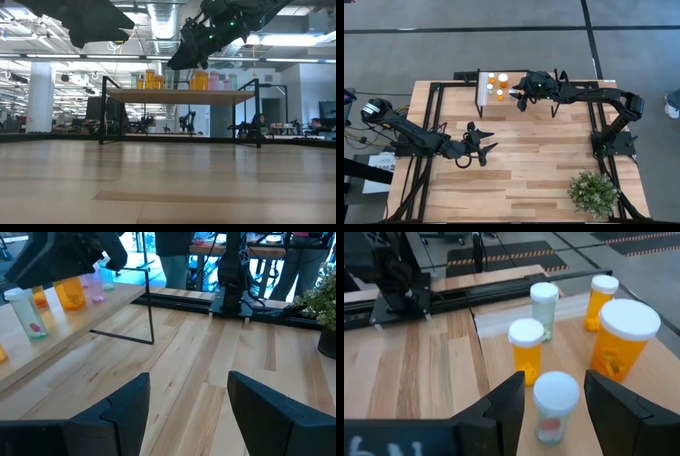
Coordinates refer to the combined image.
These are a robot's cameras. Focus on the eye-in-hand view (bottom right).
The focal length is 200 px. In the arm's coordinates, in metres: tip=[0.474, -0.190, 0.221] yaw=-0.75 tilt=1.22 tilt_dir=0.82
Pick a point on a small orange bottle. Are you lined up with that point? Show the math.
Small orange bottle: pixel (526, 353)
Spot straight below the gripper: (555, 394)
Offset right in the image ≈ -0.020 m
Offset up in the image ≈ 0.043 m
Image right, in the arm's axes = (cos(yaw), sin(yaw)) = (cos(-0.75), sin(-0.75)) = (0.732, -0.682)
Image up, in the arm's axes = (-sin(yaw), cos(yaw)) = (0.682, 0.732)
Move = offset right × image right + offset up × image up = -0.020 × (0.732, -0.682) + 0.043 × (0.682, 0.732) = (0.015, 0.045) m
Target = tip + move = (0.474, -0.190) + (0.015, 0.045) = (0.489, -0.145) m
Length of the move = √(0.015² + 0.045²) = 0.047 m
Lined up (within 0.02 m)? 0.047 ≥ 0.02, so no
